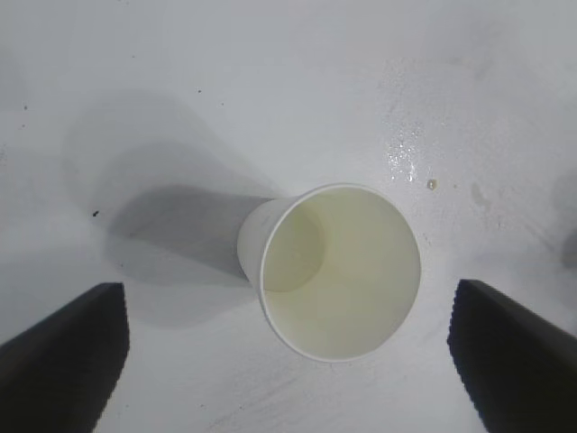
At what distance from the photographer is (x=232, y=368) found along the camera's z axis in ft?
0.790

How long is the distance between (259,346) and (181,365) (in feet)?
0.132

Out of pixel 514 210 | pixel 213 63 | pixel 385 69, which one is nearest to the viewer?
pixel 213 63

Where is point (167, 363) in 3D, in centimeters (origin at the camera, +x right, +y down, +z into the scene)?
(-6.2, 7.8, 22.9)

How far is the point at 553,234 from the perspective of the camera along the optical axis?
0.315m

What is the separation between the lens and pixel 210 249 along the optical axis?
233 mm

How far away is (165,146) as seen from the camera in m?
0.223

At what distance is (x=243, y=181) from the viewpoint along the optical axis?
237 millimetres

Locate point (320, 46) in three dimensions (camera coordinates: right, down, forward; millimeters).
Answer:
(14, -84, 248)

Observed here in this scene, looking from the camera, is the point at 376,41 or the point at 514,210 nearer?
the point at 376,41

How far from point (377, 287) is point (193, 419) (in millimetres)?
118

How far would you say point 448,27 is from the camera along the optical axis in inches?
10.87

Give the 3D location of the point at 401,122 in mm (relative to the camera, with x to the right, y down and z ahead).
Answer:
(62, -47, 269)

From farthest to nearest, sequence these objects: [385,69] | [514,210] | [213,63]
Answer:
[514,210], [385,69], [213,63]

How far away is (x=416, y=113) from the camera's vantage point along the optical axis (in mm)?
272

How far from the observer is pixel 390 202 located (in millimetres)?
182

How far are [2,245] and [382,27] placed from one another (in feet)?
0.714

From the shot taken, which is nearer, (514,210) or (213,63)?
(213,63)

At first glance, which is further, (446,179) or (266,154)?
(446,179)

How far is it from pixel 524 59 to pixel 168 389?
0.933 ft

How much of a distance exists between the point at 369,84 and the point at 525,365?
0.641 ft

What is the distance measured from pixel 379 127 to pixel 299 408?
0.530 feet

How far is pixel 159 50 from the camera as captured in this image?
0.219m
